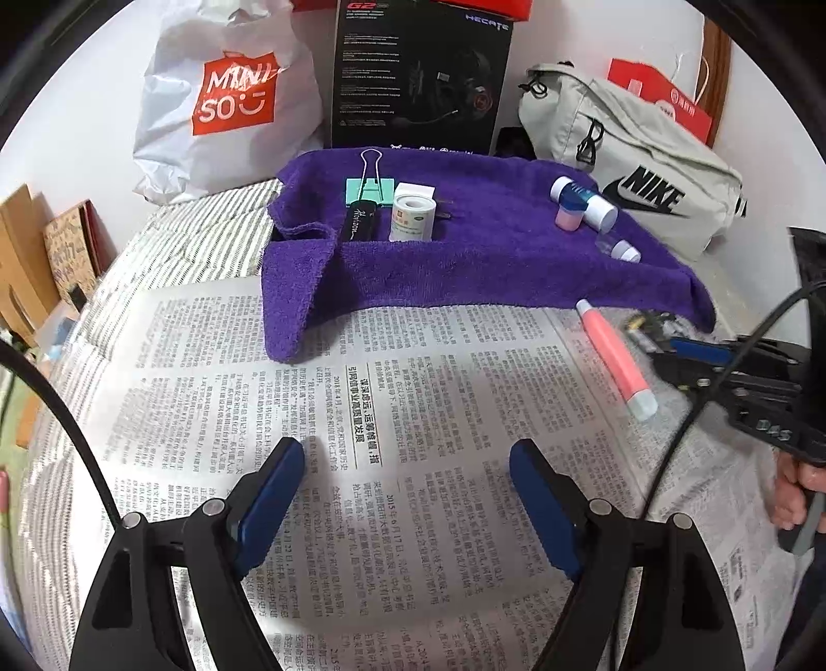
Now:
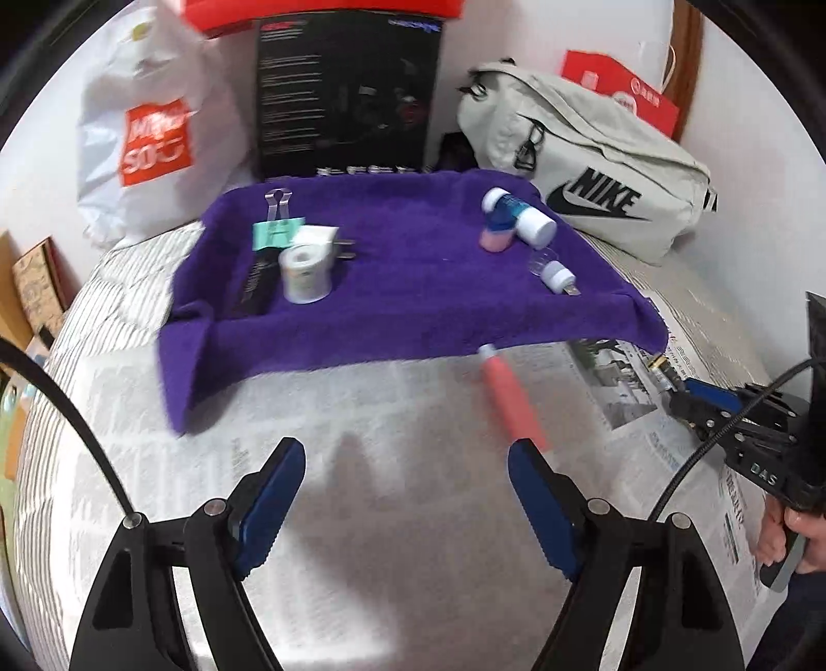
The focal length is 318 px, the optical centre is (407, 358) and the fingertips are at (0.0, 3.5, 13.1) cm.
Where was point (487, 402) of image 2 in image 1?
[591, 349]
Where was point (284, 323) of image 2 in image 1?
[412, 252]
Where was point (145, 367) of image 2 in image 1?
[227, 298]
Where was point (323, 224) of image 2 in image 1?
[419, 184]
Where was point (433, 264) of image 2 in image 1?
[519, 232]
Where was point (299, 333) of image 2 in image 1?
[423, 266]
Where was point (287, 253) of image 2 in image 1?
[394, 201]
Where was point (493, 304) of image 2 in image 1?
[594, 260]
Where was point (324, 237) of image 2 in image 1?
[425, 193]
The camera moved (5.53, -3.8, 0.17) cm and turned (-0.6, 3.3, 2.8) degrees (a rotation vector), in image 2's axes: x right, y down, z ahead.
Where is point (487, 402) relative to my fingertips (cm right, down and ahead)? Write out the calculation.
Match in image 1: (591, 349)
Lens distortion: too large to triangulate
Depth by eye ~ 17.6 cm
Right of the camera = (x - centre x) * depth / focal length = (487 - 407) * 17.6 / 318 = 4.4 cm
Down from the camera = (y - centre y) * depth / focal length = (402 - 358) * 17.6 / 318 = 2.4 cm
Offset = (right, down, depth) - fingertips = (4.4, 2.4, 17.6) - (0.0, 3.5, 13.1) = (4.4, -1.1, 4.5) cm
Would closing now pinch that exact spot? no
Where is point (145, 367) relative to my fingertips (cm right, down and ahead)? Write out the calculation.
Match in image 1: (227, 298)
Lens distortion: too large to triangulate
Depth by eye ~ 16.0 cm
Right of the camera ~ -17.7 cm
Down from the camera ~ 0.6 cm
Offset = (right, down, depth) - fingertips = (-17.7, 0.6, 16.0) - (0.0, 3.5, 13.1) = (-17.7, -2.9, 2.9) cm
Would closing now pinch that exact spot? no
